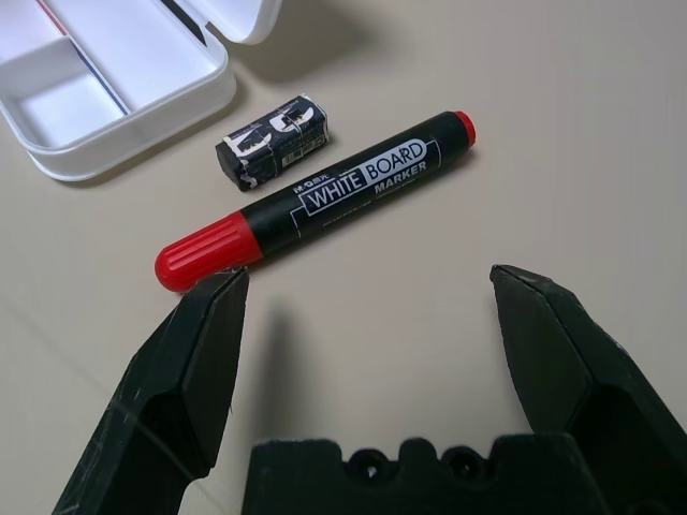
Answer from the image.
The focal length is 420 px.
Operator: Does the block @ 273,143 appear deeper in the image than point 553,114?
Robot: No.
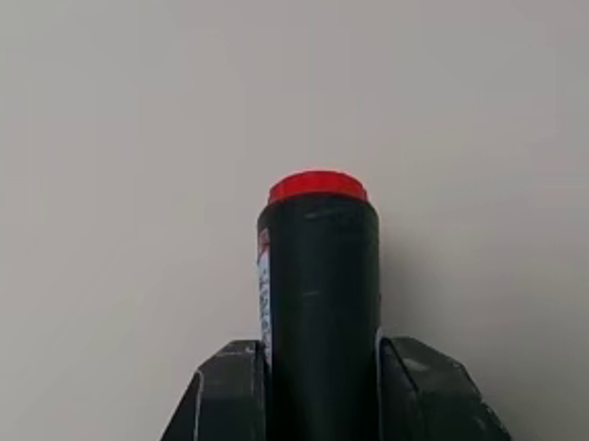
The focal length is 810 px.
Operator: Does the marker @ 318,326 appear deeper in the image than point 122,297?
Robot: No.
